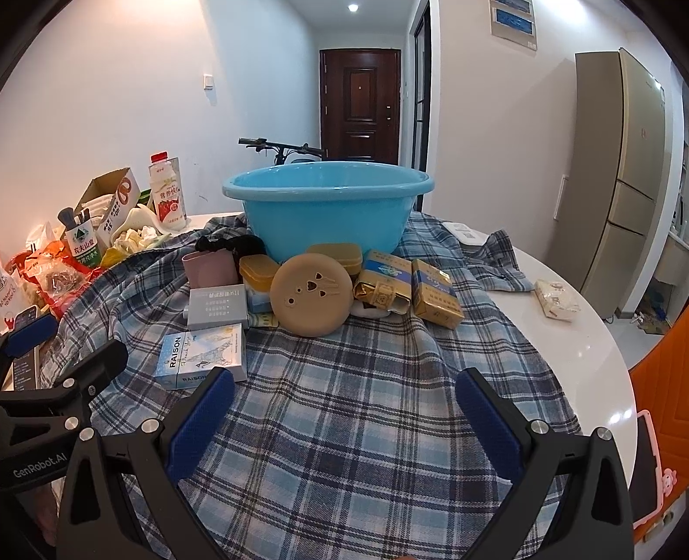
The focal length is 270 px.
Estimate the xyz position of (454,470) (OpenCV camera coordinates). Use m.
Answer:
(0.078, 0.133, 0.141)

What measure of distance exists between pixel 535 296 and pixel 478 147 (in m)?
1.338

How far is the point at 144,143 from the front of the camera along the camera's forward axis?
750mm

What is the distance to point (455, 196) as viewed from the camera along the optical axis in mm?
1463

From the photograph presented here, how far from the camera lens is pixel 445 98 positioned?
114.9 centimetres

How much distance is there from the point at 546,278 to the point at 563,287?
2.68 inches

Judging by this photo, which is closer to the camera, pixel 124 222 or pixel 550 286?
pixel 550 286

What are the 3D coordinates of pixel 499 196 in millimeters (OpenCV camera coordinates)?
(957, -530, 1398)

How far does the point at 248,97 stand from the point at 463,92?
1392mm

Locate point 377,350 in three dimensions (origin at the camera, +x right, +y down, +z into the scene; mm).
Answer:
(31, 66, 245)

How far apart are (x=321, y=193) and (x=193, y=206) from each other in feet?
4.042

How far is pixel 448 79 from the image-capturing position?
1078 mm

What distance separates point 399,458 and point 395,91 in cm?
416.2

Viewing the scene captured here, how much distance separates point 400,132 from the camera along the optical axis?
3436mm

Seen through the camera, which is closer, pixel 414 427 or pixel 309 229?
pixel 414 427

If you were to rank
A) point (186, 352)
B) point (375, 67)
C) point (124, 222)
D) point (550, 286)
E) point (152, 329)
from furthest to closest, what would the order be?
point (375, 67) > point (124, 222) > point (550, 286) > point (152, 329) > point (186, 352)

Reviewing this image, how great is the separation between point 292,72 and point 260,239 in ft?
9.102

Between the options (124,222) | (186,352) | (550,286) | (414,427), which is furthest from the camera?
(124,222)

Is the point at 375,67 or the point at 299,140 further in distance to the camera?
the point at 375,67

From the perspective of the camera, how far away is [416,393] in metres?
0.202

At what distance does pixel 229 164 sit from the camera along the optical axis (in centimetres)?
143.8

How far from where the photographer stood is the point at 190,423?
6.6cm

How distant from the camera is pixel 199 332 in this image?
0.228m
